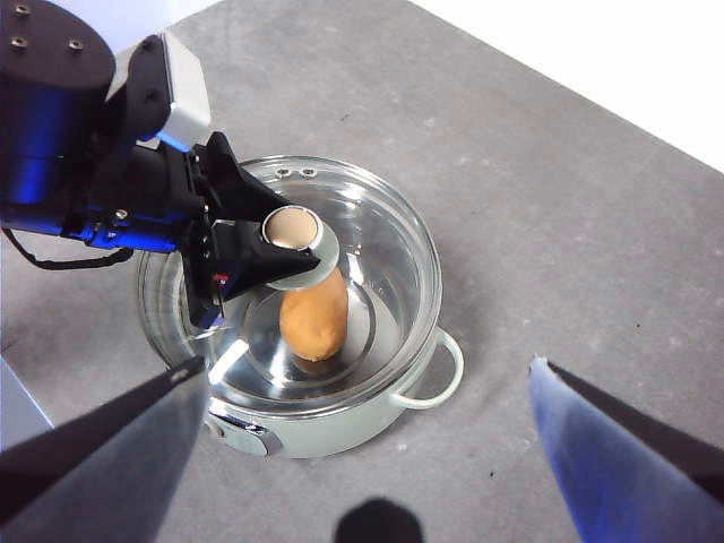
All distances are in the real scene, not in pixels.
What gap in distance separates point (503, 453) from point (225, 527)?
262 mm

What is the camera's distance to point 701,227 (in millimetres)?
637

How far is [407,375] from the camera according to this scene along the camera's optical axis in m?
0.39

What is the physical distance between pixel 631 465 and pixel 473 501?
41.7cm

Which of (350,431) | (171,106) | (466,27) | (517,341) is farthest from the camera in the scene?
(466,27)

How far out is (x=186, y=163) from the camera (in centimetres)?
32.2

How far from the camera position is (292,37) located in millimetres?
815

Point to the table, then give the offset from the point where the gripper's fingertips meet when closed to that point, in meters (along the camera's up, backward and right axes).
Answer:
(543,226), offset (0.079, -0.498, 0.213)

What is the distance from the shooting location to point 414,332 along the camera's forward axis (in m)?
0.41

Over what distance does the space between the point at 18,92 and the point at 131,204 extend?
85 millimetres

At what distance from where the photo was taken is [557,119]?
2.397 feet

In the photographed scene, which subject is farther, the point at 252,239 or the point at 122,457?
the point at 252,239

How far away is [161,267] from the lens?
410 mm

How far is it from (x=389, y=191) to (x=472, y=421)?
0.786ft

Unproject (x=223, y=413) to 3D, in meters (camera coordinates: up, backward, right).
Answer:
(-0.104, -0.370, -0.107)

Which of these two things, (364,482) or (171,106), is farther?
(364,482)

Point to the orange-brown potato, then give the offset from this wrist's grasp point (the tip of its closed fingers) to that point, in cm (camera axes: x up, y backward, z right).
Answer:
(313, 319), offset (-1.7, -30.7, -4.9)

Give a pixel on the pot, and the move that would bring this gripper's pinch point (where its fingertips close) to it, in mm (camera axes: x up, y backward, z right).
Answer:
(328, 419), offset (-83, -239, -31)

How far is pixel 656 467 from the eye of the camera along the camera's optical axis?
0.276ft

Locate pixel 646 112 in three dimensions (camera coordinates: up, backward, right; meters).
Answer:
(0.217, -0.706, 0.379)
